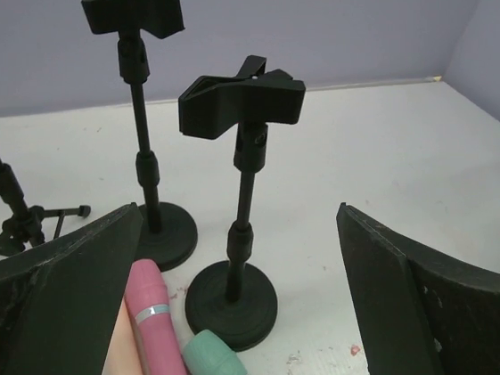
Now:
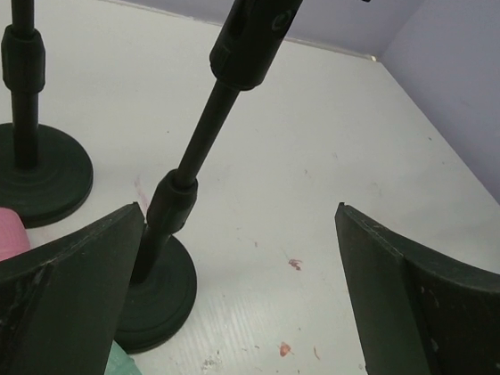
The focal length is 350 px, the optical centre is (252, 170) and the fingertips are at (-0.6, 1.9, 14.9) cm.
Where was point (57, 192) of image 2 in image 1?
[176, 246]
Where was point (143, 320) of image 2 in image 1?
[239, 327]
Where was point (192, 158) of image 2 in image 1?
[242, 210]
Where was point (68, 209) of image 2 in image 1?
[183, 257]
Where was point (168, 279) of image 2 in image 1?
[255, 298]
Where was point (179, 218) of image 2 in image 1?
[245, 251]
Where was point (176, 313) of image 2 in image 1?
[263, 323]
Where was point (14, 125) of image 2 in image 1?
[146, 206]
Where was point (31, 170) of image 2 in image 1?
[159, 233]
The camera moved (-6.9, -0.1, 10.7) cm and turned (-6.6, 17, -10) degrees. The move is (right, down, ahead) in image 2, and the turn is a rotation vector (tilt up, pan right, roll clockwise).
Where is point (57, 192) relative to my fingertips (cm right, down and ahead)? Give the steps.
Match in image 1: (176, 246)
Lens distortion: small
Without the rotation = (176, 246) rotated by (6.6, -17, 10) degrees = (48, 186)
Parallax in x = 48 - 57 = -9 px, too small to triangulate
Depth by eye: about 30.2 cm
Right of the camera: about -17.0 cm
Down from the camera: about 1.9 cm
Offset = (right, down, depth) - fingertips = (-17.0, 1.9, 30.2) - (-0.6, 1.9, 14.9) = (-16.4, 0.0, 15.3) cm
Between the fingers? no
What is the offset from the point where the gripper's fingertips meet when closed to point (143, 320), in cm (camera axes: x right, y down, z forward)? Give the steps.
Match in image 1: (239, 327)
Lens distortion: small
Without the rotation = (239, 327) rotated by (6.6, -17, 10) degrees = (109, 276)
Parallax in y = 276 - 320 = -44 px
Pixels from centre = 276 - 170 = 106 px
Depth = (focal length * move down - pixels from centre * move ahead) / parallax = (350 * (-0.1) - 106 * 10.7) / (-44) = (-35 - 1134.2) / (-44) = -1169.2 / (-44) = 26.6 cm
Right of the camera: about -8.5 cm
Down from the camera: about 11.5 cm
Offset = (right, down, depth) - fingertips = (-8.5, 11.5, 26.6) - (-0.6, 1.9, 14.9) = (-7.9, 9.6, 11.7) cm
Between the fingers? no
